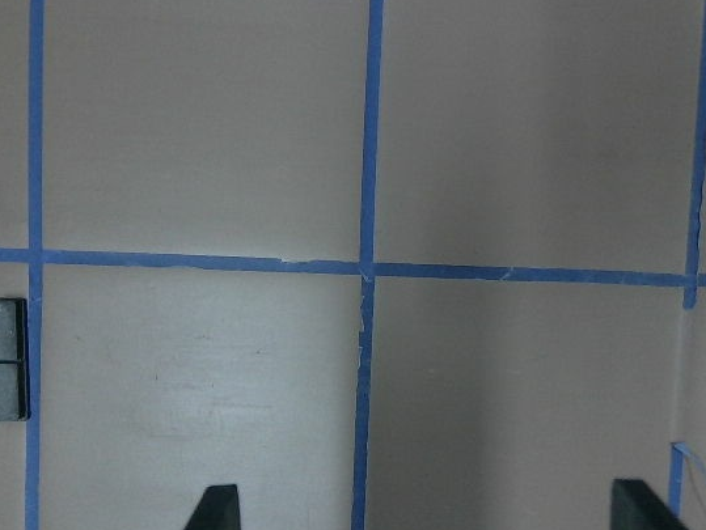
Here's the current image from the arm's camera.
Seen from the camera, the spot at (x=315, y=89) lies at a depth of 44.0 cm.
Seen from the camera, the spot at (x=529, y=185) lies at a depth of 44.2 cm.
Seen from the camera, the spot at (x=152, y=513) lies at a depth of 45.1 cm.
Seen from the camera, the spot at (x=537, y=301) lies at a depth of 44.5 cm.
